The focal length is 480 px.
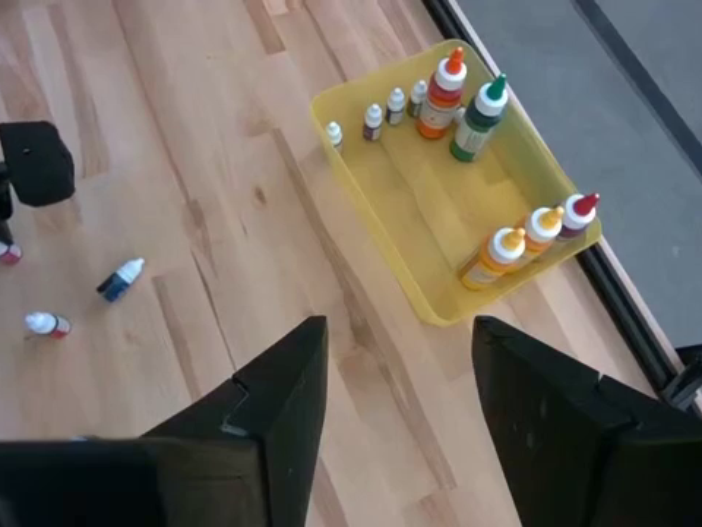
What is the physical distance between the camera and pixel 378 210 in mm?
498

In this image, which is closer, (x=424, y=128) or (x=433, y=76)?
(x=433, y=76)

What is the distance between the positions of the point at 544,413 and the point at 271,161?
1.527ft

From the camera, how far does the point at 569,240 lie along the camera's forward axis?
0.430 m

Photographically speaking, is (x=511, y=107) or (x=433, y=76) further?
(x=511, y=107)

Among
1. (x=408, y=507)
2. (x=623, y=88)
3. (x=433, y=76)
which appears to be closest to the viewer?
(x=408, y=507)

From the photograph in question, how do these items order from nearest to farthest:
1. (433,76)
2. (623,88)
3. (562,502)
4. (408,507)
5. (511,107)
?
(562,502) < (408,507) < (433,76) < (511,107) < (623,88)

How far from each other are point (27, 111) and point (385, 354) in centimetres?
45.7

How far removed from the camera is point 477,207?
1.655 ft

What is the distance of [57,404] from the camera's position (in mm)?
424

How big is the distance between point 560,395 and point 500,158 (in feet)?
1.599

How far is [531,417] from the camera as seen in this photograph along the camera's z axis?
83 mm

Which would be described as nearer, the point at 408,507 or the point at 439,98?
the point at 408,507

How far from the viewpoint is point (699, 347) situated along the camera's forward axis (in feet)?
1.489

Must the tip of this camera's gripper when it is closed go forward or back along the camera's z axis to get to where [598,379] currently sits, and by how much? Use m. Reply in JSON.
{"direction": "back", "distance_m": 0.034}

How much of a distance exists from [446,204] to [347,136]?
131 mm

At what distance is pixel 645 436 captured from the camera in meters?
0.058

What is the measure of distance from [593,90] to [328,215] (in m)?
1.539

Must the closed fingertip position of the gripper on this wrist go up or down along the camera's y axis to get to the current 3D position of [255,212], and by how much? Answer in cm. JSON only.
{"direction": "up", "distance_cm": 6.9}

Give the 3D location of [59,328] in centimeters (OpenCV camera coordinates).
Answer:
(-26.1, 5.8, 43.0)

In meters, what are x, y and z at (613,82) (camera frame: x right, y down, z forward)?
(0.932, -0.641, 1.645)

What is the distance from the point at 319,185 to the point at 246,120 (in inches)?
4.39

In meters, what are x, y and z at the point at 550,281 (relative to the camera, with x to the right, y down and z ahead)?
(0.205, 0.019, 0.483)

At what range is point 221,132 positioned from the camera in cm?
51.6

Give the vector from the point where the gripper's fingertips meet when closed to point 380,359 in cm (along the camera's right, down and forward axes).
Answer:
(1.5, 7.3, 34.2)

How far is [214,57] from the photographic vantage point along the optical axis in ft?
1.793

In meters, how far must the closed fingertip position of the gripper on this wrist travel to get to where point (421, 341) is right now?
0.358
